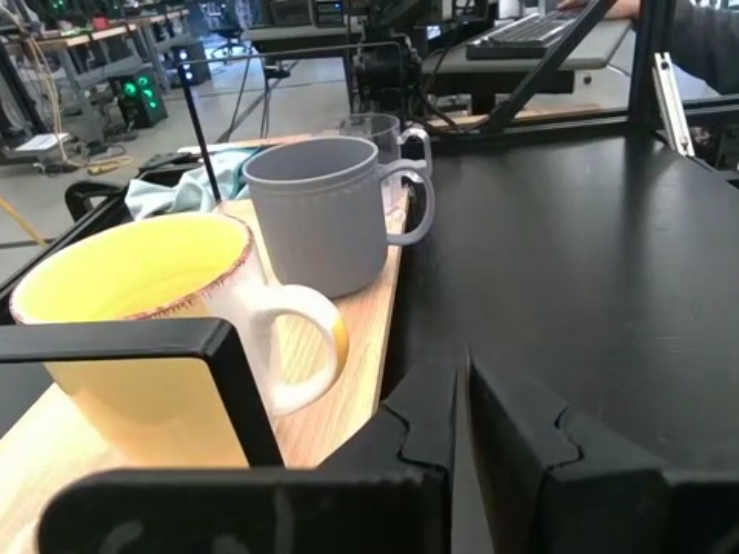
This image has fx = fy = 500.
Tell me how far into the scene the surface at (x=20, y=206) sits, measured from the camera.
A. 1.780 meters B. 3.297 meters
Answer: B
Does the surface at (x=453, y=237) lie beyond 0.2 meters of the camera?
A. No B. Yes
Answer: B
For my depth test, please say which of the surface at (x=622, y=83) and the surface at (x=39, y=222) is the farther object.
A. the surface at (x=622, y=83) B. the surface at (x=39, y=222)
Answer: B
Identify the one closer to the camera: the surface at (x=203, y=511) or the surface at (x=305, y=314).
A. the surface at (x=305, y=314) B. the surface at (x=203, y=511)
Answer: B
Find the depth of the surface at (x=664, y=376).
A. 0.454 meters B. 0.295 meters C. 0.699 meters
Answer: B
